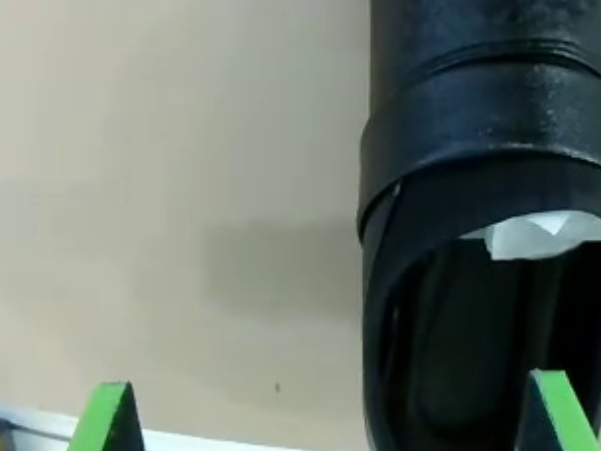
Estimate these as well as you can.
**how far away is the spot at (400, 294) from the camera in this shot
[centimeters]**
16.5cm.

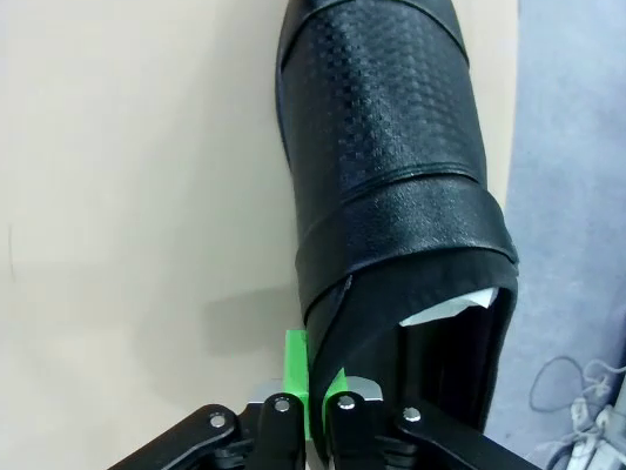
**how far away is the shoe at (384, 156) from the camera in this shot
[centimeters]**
11.7cm.

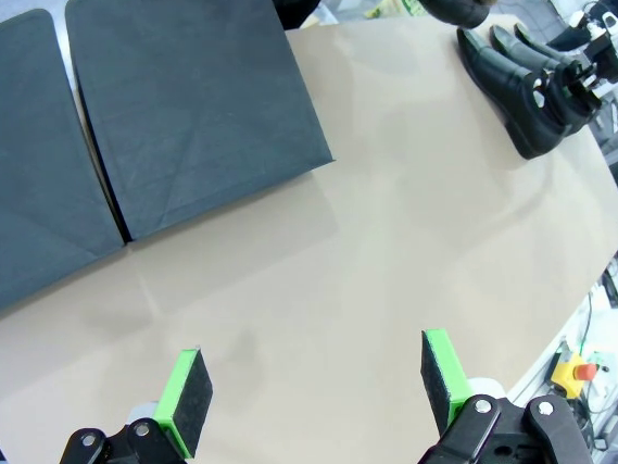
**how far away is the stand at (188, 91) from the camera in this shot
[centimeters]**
33.6cm.

